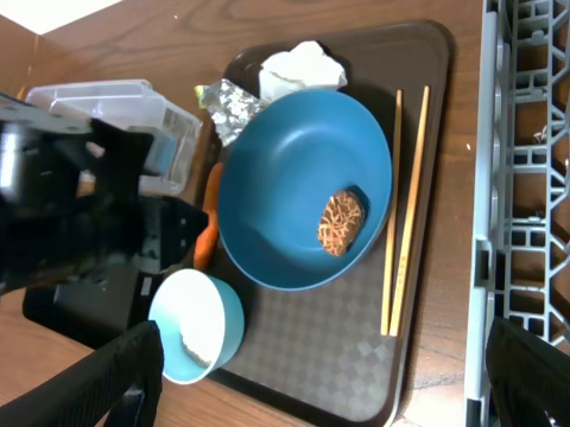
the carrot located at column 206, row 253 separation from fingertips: 406 mm.
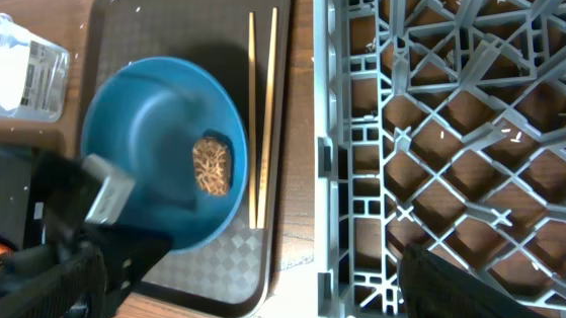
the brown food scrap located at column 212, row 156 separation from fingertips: 253 mm.
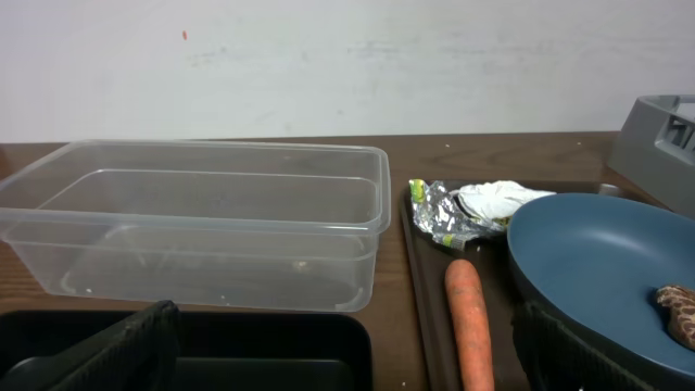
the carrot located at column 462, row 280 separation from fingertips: 220 mm.
